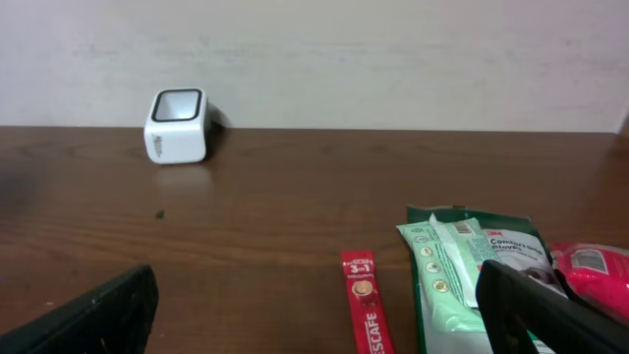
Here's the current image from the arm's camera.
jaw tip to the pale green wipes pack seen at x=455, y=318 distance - 0.202 m
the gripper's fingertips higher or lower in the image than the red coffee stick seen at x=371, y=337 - higher
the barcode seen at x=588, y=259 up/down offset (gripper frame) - 0.102 m down
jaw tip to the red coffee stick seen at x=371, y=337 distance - 0.186 m
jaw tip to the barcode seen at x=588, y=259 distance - 0.288 m
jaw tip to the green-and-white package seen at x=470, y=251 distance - 0.245 m
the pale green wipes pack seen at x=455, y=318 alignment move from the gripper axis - 0.111 m to the right, 0.131 m down
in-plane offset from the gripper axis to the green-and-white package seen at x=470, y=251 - 0.144 m to the right, 0.112 m down
